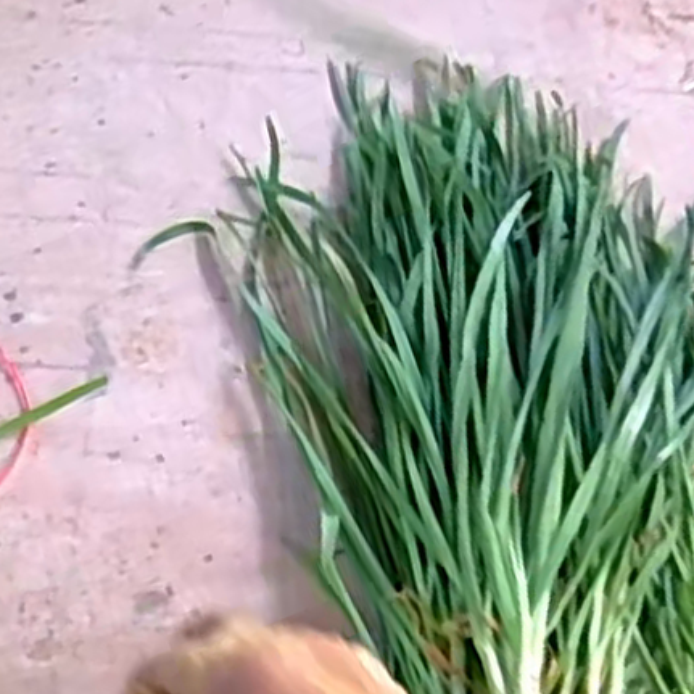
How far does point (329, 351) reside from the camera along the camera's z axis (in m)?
0.579

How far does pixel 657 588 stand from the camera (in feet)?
1.624

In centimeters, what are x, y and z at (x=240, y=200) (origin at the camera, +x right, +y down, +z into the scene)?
(-6.5, -8.7, 64.8)

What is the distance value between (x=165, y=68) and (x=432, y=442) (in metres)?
0.355

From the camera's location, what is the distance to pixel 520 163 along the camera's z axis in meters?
0.690

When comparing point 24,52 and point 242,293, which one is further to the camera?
point 24,52

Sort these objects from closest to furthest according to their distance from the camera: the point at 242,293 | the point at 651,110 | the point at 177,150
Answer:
the point at 242,293 < the point at 177,150 < the point at 651,110

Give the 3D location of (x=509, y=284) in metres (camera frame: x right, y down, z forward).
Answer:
(0.086, -0.032, 0.593)

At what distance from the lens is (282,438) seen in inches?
21.72

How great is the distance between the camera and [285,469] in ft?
1.787

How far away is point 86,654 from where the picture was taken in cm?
45.9

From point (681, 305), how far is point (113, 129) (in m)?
0.357

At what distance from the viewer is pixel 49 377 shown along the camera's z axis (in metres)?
0.554

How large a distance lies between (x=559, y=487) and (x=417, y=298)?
144 millimetres

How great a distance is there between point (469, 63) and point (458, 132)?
0.116 metres

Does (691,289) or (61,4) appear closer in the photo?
(691,289)

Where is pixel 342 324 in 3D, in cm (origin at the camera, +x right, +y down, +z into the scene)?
(-0.3, -1.1, 59.2)

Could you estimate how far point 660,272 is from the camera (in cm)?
63.5

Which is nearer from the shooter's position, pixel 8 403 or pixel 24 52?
pixel 8 403

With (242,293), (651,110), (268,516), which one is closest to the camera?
(268,516)

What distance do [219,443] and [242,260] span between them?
125 mm

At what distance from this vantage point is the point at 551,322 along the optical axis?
556mm

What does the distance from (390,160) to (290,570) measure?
27.5 cm
